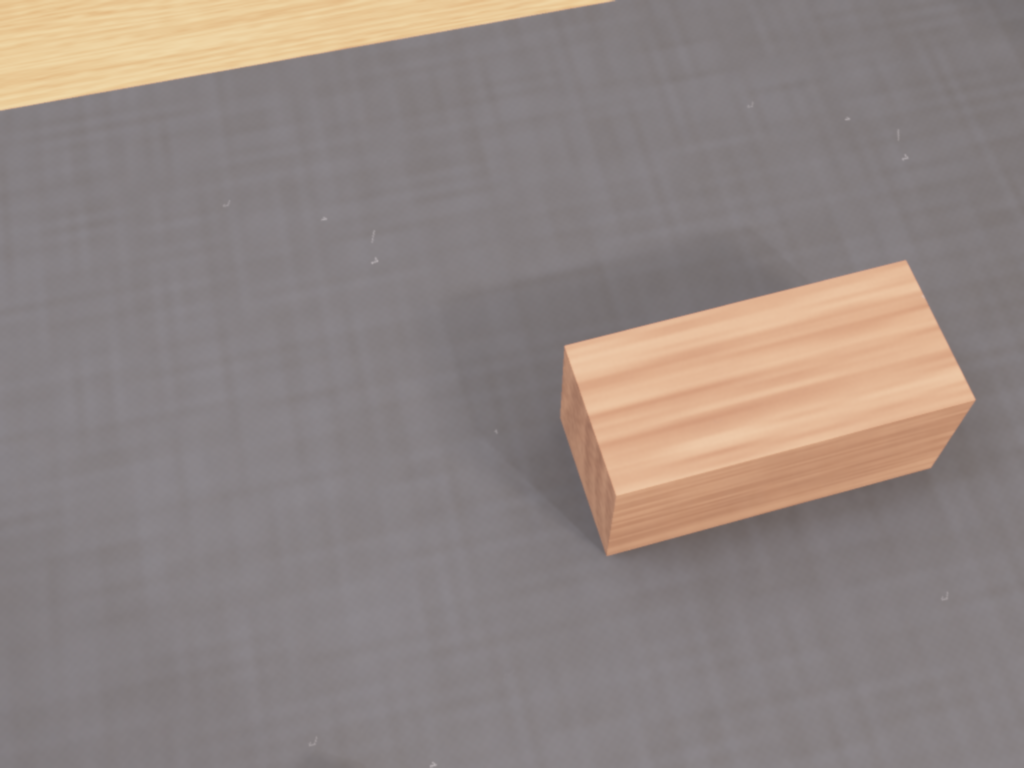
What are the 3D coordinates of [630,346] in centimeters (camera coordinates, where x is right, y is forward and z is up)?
(2.8, 31.5, 0.9)

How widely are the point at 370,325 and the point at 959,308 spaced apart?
0.16m

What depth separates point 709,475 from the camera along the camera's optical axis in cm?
30.3

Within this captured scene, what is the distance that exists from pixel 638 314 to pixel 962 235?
94 mm

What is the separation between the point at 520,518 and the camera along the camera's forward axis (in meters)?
0.34

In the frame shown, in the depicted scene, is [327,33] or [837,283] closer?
[837,283]

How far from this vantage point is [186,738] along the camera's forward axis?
0.31 meters

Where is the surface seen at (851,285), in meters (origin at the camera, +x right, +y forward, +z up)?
(0.081, 0.323, 0.024)

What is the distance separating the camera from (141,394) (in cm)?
35.3

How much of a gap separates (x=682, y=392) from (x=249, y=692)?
4.84 inches

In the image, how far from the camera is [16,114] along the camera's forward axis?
0.40 m

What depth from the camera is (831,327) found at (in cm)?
31.8

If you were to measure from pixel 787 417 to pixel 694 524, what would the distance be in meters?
0.04

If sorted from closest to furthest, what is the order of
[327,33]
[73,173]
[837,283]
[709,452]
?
1. [709,452]
2. [837,283]
3. [73,173]
4. [327,33]

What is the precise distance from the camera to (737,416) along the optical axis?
307 millimetres

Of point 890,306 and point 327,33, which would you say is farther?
point 327,33

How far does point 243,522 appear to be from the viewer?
0.34m

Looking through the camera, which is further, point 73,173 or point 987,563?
point 73,173

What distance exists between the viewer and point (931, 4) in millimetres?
414

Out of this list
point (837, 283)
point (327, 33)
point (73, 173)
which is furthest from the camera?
point (327, 33)

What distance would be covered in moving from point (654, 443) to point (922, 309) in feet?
0.24

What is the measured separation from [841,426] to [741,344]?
0.03 metres

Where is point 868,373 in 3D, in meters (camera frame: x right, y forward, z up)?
(0.082, 0.312, 0.002)
